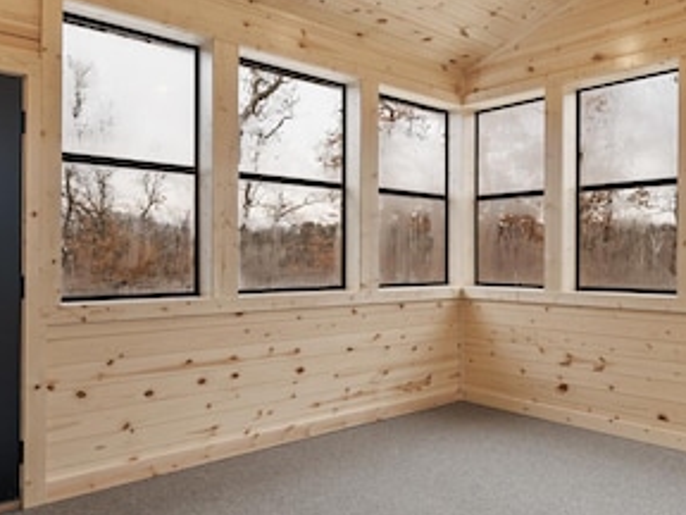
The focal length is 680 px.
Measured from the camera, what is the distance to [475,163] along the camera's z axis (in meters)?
5.53

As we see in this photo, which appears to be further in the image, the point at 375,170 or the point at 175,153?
the point at 375,170

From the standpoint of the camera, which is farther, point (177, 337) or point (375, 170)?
point (375, 170)

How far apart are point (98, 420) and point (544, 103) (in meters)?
3.60

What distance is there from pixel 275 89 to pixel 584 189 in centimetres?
227

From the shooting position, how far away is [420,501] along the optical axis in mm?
3333

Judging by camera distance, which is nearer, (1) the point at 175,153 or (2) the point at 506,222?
(1) the point at 175,153

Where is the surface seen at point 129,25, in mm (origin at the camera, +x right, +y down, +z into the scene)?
(-1136, -1290, 4058)

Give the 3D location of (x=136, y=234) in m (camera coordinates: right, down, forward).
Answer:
(-1.11, -0.13, 4.10)

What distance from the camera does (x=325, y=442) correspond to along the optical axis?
4.50 meters

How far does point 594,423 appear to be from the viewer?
446 centimetres

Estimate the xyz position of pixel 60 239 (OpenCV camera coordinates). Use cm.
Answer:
(-137, -9, 373)

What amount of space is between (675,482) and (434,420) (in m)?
1.89

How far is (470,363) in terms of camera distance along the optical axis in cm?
545

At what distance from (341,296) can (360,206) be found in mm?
673

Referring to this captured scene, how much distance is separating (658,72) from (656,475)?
260 cm

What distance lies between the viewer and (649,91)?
4313 millimetres

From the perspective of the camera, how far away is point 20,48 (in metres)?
3.61

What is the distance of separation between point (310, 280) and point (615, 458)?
2317 millimetres

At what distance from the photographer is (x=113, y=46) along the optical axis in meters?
4.06

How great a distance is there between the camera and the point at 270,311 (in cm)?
446
